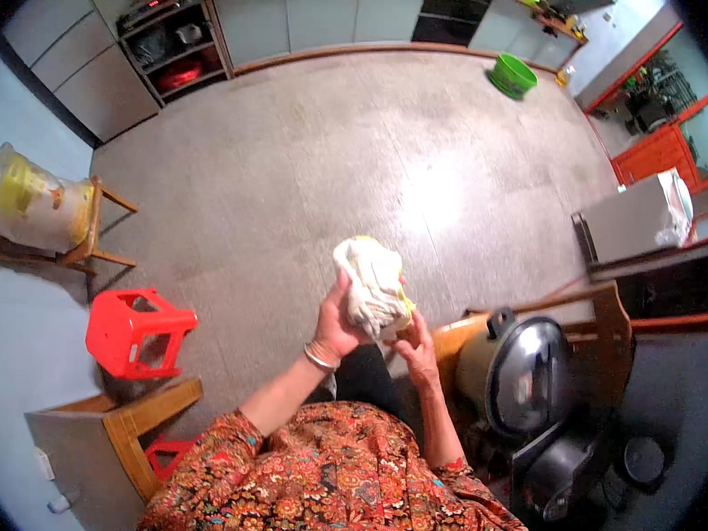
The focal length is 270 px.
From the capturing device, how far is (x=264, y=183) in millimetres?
1400

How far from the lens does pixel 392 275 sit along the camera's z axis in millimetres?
399

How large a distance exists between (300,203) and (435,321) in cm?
94.5

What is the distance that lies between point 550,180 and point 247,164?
2.110m

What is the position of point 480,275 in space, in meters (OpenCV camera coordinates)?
(0.718, 0.057, 1.432)

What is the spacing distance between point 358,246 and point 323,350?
15.9cm

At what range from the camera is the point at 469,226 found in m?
1.484

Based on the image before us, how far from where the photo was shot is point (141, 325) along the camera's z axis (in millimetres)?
822

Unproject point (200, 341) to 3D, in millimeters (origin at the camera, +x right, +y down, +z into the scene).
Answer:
(-798, 396, 1227)

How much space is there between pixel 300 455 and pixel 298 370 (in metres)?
0.147

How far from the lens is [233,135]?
148.4cm

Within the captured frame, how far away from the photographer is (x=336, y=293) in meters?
0.367

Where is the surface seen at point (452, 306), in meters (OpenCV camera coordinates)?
(0.525, 0.218, 1.386)

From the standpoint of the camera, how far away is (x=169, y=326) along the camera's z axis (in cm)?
101.8

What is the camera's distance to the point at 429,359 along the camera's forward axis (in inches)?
16.52

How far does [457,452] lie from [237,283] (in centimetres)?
123.8

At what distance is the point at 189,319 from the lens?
1.182m

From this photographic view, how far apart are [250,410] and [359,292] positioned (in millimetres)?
243
